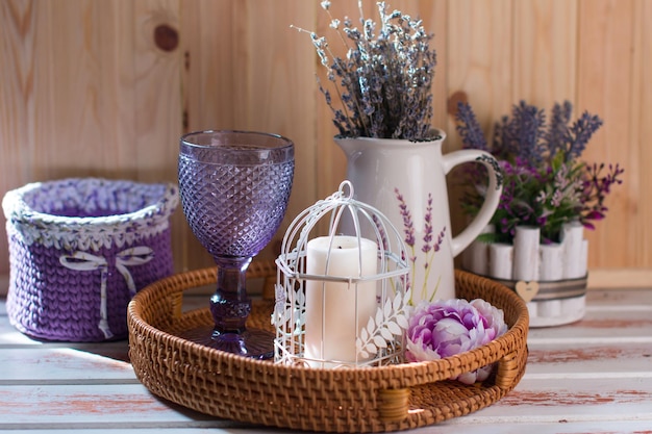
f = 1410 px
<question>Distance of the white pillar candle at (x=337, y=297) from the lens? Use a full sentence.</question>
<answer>From where the picture was taken, the white pillar candle at (x=337, y=297) is about 100.2 centimeters away.</answer>
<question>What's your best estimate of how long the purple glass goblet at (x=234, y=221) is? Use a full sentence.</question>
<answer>Taking its longest dimension, the purple glass goblet at (x=234, y=221) measures about 16.8 centimeters.</answer>
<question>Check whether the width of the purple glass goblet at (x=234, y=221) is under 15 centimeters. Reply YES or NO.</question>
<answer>YES</answer>
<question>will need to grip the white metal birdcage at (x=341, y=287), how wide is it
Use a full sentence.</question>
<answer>Width-wise, the white metal birdcage at (x=341, y=287) comes in at 9.4 centimeters.</answer>
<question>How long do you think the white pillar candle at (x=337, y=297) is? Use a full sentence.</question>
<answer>Taking its longest dimension, the white pillar candle at (x=337, y=297) measures about 9.4 centimeters.</answer>
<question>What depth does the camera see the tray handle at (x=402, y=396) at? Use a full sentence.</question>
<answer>The tray handle at (x=402, y=396) appears at a camera distance of 95.7 centimeters.</answer>
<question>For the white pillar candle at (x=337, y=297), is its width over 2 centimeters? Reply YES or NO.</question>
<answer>YES</answer>
